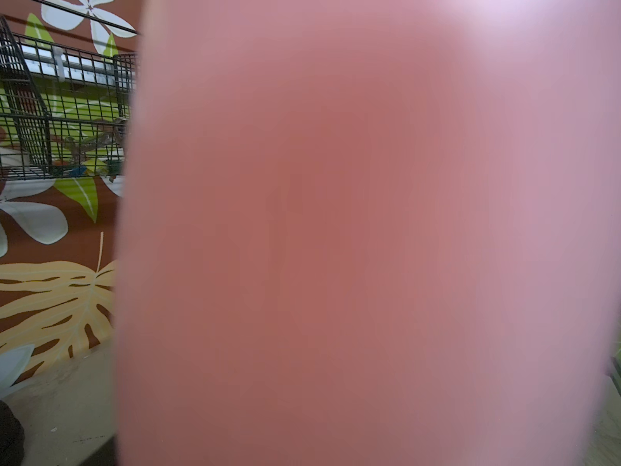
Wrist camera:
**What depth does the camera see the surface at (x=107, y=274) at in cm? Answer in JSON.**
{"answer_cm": 44.5}

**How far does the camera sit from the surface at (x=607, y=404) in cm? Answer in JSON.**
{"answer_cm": 40.0}

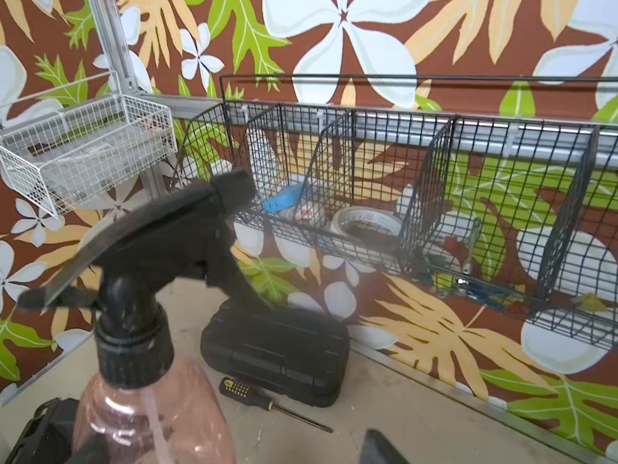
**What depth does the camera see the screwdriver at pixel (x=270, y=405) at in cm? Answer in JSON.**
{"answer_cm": 55.9}

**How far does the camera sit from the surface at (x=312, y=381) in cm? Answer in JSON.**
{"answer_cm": 54.1}

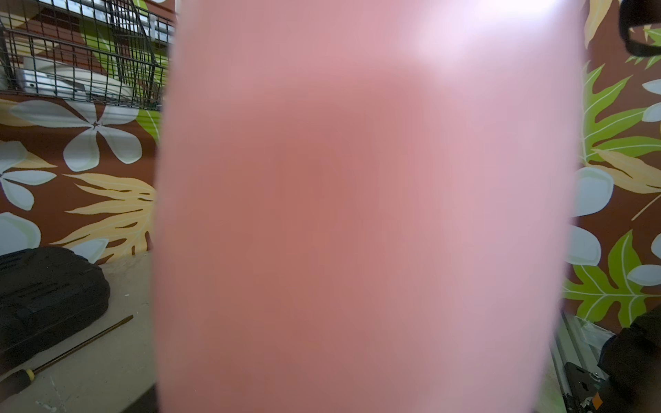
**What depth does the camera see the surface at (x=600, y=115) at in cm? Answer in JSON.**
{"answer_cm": 46.3}

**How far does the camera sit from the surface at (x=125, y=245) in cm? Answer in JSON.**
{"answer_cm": 47.2}

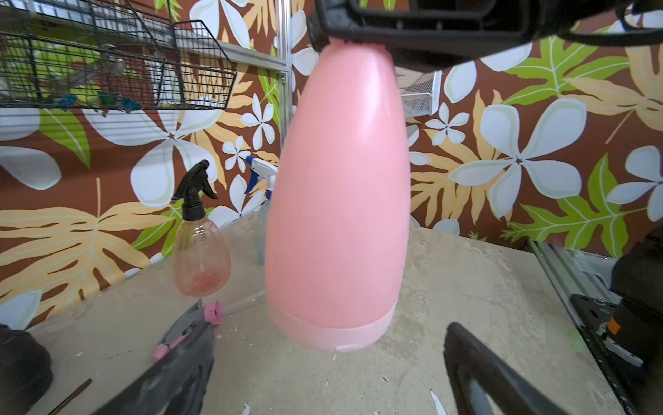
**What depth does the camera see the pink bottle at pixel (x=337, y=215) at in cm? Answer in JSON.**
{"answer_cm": 10.7}

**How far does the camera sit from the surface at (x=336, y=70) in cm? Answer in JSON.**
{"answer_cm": 10.1}

